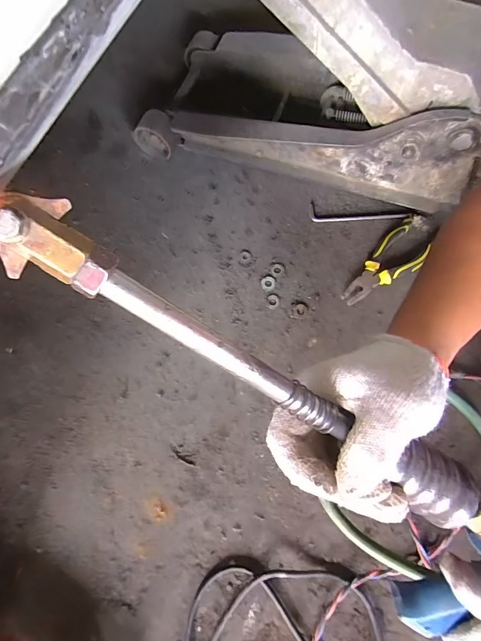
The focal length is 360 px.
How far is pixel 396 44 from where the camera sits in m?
0.437

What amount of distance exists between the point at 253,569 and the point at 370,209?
58.7cm

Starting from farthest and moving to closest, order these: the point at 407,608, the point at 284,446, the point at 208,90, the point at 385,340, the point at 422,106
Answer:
the point at 208,90 → the point at 422,106 → the point at 407,608 → the point at 385,340 → the point at 284,446

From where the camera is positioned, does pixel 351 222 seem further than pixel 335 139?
Yes

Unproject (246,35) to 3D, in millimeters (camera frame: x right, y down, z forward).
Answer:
(11, -546, 669)

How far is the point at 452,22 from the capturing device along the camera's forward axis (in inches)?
18.10

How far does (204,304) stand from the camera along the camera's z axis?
606 mm

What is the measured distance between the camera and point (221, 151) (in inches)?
26.87

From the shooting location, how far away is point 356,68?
18.62 inches

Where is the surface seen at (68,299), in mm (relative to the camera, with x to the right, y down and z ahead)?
(-292, -36, 613)

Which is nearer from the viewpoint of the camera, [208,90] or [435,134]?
[435,134]

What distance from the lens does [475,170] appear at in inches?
21.03

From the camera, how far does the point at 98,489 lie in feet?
1.703

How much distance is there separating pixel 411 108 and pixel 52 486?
2.430ft

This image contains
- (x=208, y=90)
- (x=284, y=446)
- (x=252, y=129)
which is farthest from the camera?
(x=208, y=90)

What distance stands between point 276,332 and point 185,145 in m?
0.415

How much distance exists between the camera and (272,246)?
63.5 centimetres

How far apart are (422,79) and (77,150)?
0.622 m

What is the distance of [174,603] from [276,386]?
0.421 metres

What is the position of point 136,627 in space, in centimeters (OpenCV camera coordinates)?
(-12.8, 37.7, 46.7)

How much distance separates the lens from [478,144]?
502 mm

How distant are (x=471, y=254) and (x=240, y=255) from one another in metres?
0.384
